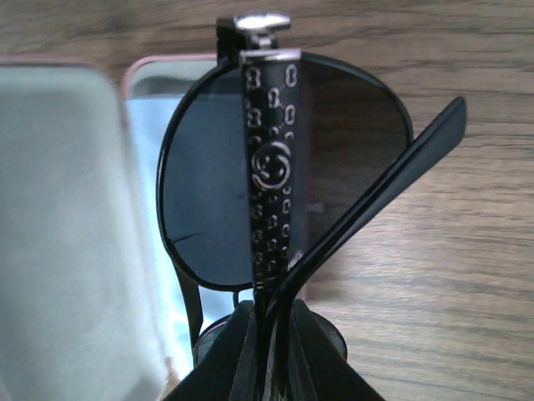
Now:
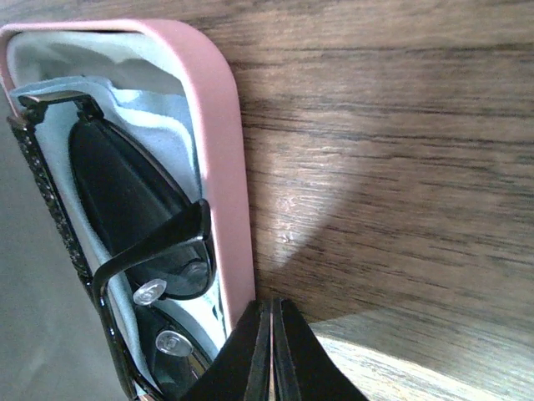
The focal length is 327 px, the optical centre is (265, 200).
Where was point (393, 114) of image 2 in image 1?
[490, 124]
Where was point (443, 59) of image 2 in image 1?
[518, 98]
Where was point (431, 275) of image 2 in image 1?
[497, 211]
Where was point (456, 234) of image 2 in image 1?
[513, 184]
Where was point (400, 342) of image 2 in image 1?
[471, 261]
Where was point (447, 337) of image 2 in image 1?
[500, 248]
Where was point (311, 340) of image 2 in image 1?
on the gripper
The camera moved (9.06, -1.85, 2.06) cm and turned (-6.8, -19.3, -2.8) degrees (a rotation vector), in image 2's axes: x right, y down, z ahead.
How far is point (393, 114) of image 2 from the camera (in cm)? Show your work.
In image 1: (490, 124)
Lens distortion: small
With the camera's turn undone = (490, 124) rotated by (6.8, 19.3, 2.8) degrees = (738, 60)
Parallax in x = 738 - 393 = 345 px
Pixels from centre = 738 - 265 = 473 px
Depth = (focal length × move right - pixels from centre × move ahead) / parallax = (327 × 9.06 - 473 × 2.06) / 345 = (2962.62 - 974.38) / 345 = 1988.24 / 345 = 5.8 cm
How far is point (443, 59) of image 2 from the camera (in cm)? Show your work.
In image 1: (518, 98)
Lens distortion: small
With the camera's turn undone = (518, 98) rotated by (6.8, 19.3, 2.8) degrees = (807, 15)
Parallax in x = 807 - 443 = 364 px
Pixels from centre = 807 - 265 = 542 px
Depth = (focal length × move right - pixels from centre × move ahead) / parallax = (327 × 9.06 - 542 × 2.06) / 364 = (2962.62 - 1116.52) / 364 = 1846.1 / 364 = 5.1 cm
